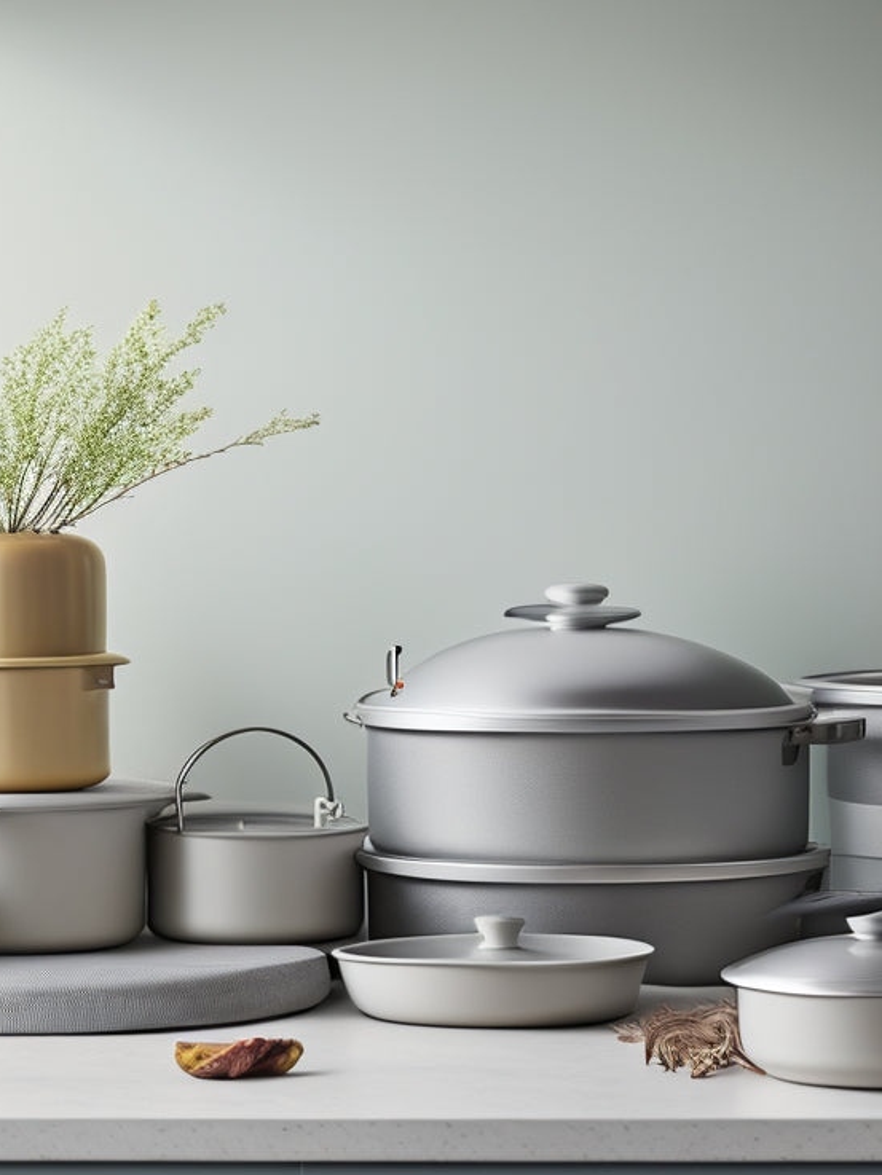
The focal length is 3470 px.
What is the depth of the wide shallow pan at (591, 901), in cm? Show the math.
Opposite edges: (366, 913), (800, 921)
Actual span ≈ 27.8 cm
Apparent span = √((800 - 366)² + (921 - 913)²) = 434 px
Depth = focal length × actual span / apparent span = 3470 × 27.8 / 434 = 222.3 cm
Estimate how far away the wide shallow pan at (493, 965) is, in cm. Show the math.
Opposite edges: (333, 955), (653, 955)
Actual span ≈ 19.7 cm
Apparent span = 653 - 333 = 320 px
Depth = focal length × actual span / apparent span = 3470 × 19.7 / 320 = 213.6 cm
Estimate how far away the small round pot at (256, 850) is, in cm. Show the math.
Opposite edges: (256, 726), (256, 945)
Actual span ≈ 14.3 cm
Apparent span = 945 - 726 = 219 px
Depth = focal length × actual span / apparent span = 3470 × 14.3 / 219 = 226.6 cm
